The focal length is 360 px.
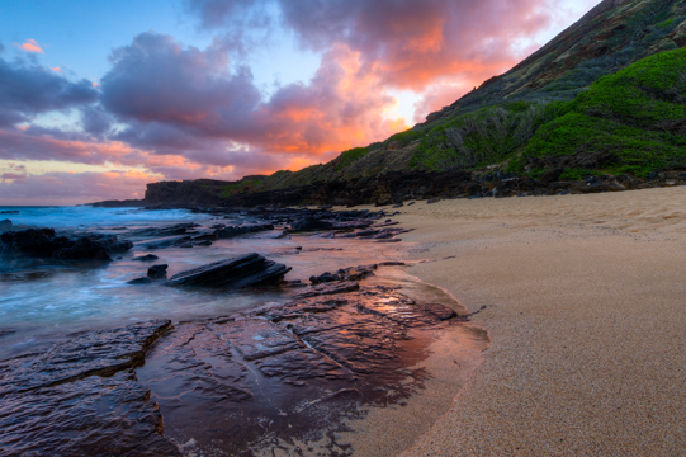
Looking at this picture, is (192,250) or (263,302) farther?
(192,250)

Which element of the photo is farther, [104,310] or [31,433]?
[104,310]

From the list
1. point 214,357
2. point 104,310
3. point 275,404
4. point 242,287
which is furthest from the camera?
point 242,287

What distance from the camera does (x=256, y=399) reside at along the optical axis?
2.59 meters

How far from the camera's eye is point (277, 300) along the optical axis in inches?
213

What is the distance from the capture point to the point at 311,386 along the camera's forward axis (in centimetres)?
276

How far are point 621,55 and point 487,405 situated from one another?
46.1m

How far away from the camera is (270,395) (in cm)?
265

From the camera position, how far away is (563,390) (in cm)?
241

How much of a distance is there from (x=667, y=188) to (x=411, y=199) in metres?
13.2

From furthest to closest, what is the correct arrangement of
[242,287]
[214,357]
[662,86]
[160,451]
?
[662,86], [242,287], [214,357], [160,451]

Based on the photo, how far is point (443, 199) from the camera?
20.4m

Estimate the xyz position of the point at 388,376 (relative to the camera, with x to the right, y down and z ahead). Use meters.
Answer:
(0.34, 1.17, 2.87)

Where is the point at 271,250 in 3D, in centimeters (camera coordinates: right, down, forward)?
(-236, 72, 1136)

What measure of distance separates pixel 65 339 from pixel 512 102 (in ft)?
113

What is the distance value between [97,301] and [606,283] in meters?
7.27

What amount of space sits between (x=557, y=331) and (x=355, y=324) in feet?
6.24

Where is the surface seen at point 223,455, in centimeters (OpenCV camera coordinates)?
(-70, 131, 200)

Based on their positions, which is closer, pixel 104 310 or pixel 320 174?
pixel 104 310

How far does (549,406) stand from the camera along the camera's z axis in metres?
2.24

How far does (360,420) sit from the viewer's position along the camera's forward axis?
7.55 ft

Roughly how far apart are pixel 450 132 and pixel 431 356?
3062 centimetres

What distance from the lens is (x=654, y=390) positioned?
2.29 meters
